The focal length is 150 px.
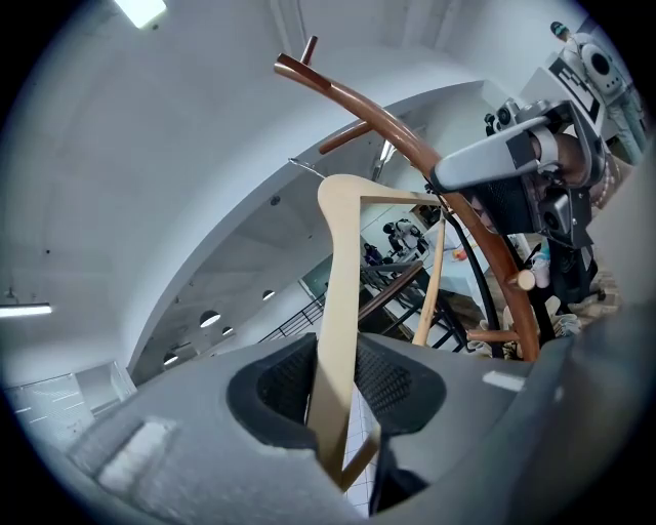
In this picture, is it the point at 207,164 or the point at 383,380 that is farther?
the point at 207,164

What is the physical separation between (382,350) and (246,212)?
1.320m

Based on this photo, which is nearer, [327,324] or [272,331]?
[327,324]

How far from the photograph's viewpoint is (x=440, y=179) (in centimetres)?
9.0

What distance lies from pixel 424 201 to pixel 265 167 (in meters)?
1.160

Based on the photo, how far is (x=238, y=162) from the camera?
103.8 cm

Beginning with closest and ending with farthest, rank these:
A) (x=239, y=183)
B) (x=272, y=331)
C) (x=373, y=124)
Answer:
(x=373, y=124) < (x=239, y=183) < (x=272, y=331)

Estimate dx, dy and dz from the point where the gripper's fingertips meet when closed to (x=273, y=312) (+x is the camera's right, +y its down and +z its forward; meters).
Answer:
(-2.405, 2.186, 6.059)

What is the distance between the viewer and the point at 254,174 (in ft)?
3.283

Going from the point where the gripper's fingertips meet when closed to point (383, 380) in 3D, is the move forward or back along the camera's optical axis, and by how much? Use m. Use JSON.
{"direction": "back", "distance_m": 0.037}

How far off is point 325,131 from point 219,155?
0.975 metres

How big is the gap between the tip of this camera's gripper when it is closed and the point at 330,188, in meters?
0.135

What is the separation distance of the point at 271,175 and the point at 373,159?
394.1 cm

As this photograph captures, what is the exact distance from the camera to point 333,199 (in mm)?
147

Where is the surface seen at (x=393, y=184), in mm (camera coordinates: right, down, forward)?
(2233, -2665, 4890)

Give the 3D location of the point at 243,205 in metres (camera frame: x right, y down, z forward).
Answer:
(-0.644, -0.406, 1.035)

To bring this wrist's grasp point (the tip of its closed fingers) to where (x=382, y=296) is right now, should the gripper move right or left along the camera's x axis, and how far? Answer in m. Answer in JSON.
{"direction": "right", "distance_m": 0.342}

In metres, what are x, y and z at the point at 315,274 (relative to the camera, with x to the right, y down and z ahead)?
(-0.594, 0.605, 6.353)

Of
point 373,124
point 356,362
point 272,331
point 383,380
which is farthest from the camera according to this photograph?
point 272,331

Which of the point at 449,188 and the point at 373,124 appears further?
the point at 373,124

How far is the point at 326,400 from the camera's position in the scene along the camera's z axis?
0.085m

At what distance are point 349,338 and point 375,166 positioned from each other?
4.764 meters

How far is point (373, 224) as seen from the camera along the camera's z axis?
6102mm

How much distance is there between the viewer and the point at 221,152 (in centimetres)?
107.5

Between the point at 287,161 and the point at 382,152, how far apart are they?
11.053 ft

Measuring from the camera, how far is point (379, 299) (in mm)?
968

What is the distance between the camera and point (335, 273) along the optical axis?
11.8cm
